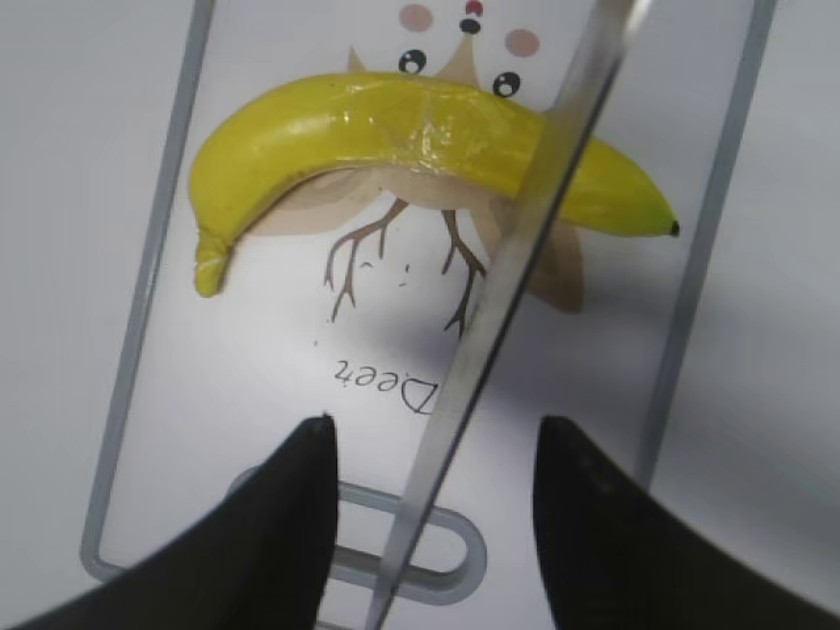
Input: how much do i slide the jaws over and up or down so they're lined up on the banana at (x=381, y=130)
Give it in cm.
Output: 1.7 centimeters left, 4.8 centimeters up.
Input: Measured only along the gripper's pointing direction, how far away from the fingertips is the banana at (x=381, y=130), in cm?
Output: 12.5 centimeters.
